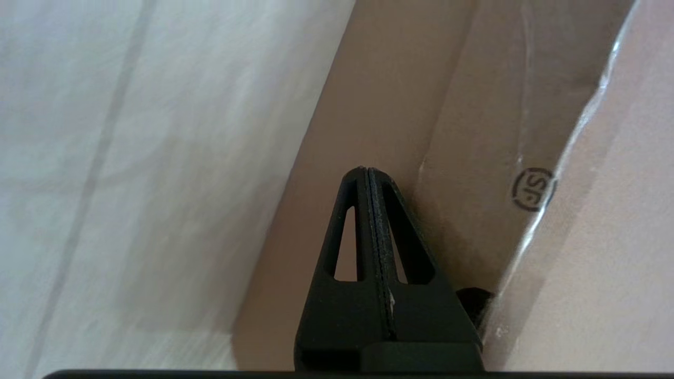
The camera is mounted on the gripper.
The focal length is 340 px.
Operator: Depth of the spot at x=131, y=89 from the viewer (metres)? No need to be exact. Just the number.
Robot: 0.14
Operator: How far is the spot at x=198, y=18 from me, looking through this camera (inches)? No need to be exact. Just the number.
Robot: 5
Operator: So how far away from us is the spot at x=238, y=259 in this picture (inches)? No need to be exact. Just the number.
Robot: 8
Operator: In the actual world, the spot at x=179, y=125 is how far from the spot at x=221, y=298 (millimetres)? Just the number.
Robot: 119
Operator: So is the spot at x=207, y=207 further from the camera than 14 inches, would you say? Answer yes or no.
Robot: No.
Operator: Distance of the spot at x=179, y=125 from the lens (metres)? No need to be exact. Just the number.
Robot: 0.15
